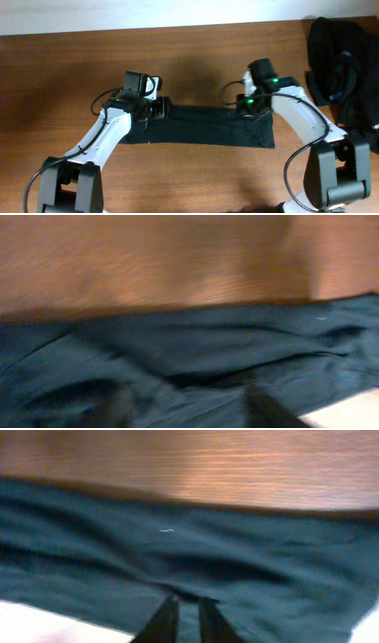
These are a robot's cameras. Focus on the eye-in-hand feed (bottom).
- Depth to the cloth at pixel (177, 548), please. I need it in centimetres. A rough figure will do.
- approx. 16 centimetres
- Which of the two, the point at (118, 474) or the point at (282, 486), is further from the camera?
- the point at (118, 474)
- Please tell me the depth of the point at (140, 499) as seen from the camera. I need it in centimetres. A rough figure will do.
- approx. 16 centimetres
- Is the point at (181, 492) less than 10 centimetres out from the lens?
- no
